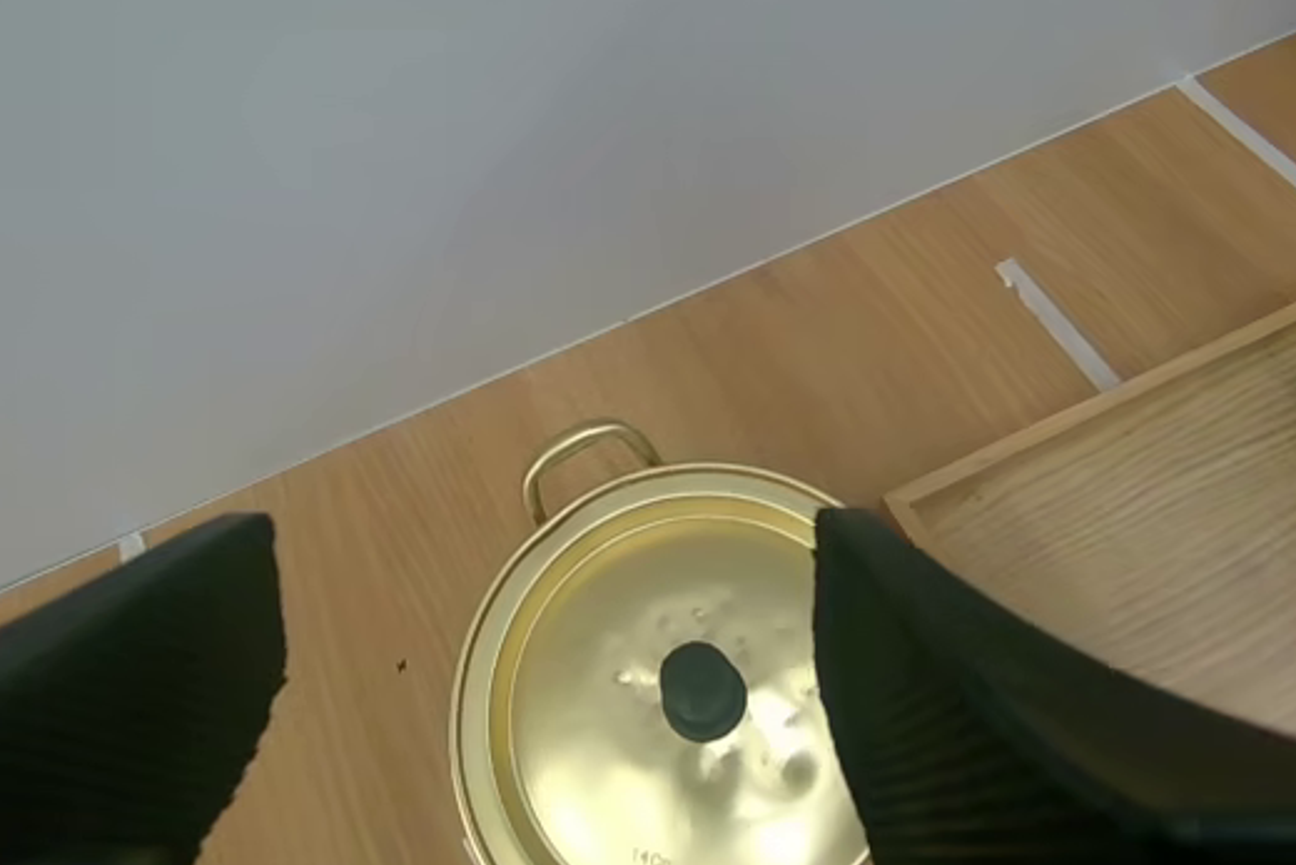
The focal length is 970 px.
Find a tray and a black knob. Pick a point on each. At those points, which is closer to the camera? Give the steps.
Tray: at (1215, 527), depth: about 40.0 cm
Black knob: at (699, 684), depth: about 30.0 cm
Compare the depths: 30.0 < 40.0
Answer: black knob
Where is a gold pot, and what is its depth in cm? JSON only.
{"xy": [639, 734], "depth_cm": 31.7}
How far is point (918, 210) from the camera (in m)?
0.524
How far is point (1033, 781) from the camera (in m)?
0.062
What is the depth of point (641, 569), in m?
0.356
